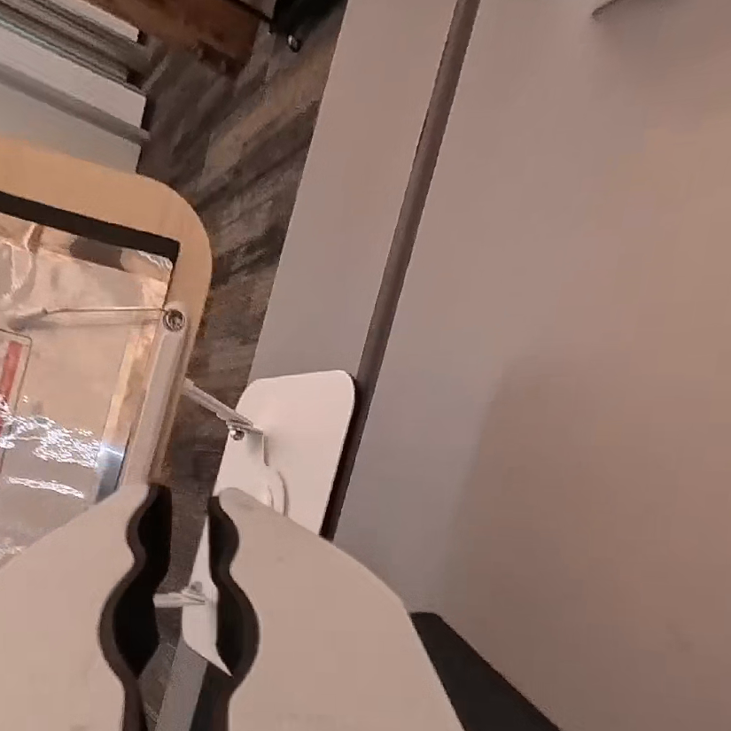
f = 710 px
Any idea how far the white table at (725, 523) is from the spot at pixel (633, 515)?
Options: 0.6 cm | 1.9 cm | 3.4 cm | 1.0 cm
3.4 cm
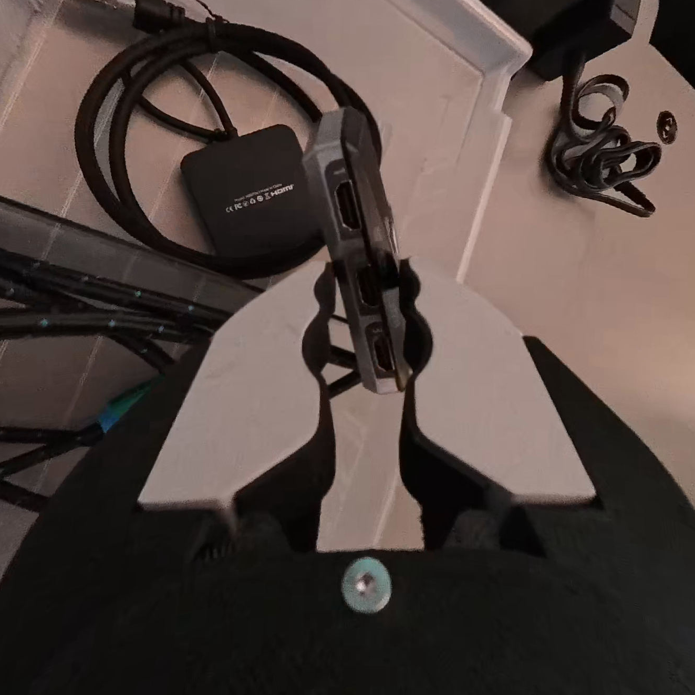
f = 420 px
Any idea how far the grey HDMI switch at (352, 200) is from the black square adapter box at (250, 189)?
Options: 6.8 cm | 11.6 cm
11.6 cm
